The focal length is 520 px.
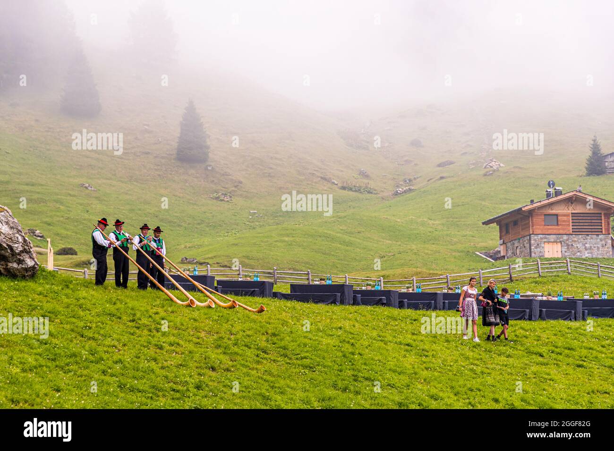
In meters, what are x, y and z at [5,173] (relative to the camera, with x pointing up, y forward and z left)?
(7.20, 72.62, 41.99)

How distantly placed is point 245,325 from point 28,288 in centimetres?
688

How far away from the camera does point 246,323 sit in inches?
707

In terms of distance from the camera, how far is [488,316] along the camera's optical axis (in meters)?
19.1

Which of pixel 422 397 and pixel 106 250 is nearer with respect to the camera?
pixel 422 397

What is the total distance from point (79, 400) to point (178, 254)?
47.1 m

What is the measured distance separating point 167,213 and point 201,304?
59758 millimetres

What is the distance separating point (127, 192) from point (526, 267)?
59.1m

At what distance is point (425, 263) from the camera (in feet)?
182

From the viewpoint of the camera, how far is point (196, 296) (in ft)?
68.2

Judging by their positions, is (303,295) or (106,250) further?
(303,295)

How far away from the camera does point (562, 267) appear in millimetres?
43469

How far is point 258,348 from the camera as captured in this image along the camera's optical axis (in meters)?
16.3

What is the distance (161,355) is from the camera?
14242mm

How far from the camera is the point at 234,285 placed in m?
25.2

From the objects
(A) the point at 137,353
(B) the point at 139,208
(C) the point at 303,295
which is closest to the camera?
(A) the point at 137,353

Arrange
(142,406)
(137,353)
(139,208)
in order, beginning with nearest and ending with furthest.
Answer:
(142,406), (137,353), (139,208)

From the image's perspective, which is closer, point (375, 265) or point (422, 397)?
point (422, 397)

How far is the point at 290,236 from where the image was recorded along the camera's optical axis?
63688 mm

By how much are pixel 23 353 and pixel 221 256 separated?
133ft

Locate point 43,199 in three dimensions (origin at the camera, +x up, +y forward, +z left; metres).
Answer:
(3.34, 66.38, 33.57)

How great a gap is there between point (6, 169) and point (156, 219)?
77.5 ft

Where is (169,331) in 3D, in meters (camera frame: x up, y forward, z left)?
(-3.23, 15.91, 4.20)
